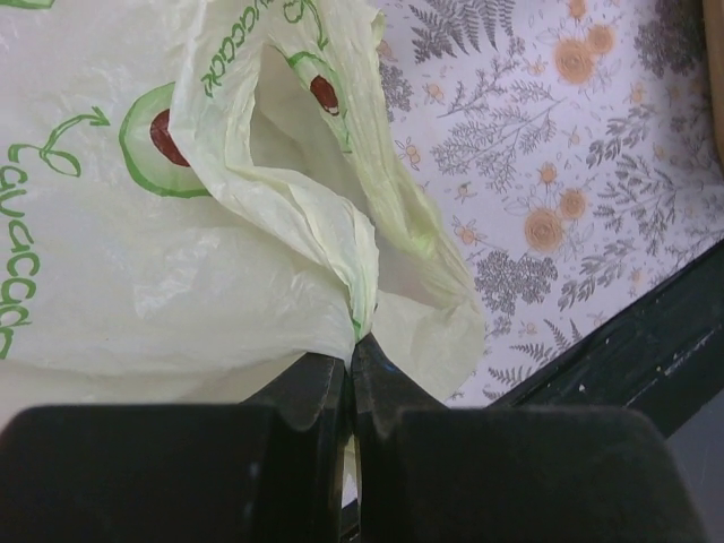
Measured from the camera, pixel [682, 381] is 0.439 m away.
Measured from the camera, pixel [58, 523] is 0.028 m away.
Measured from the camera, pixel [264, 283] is 0.143 m away.
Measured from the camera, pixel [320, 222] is 0.126 m away.
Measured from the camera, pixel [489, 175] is 0.403 m away.
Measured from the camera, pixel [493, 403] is 0.395 m away.
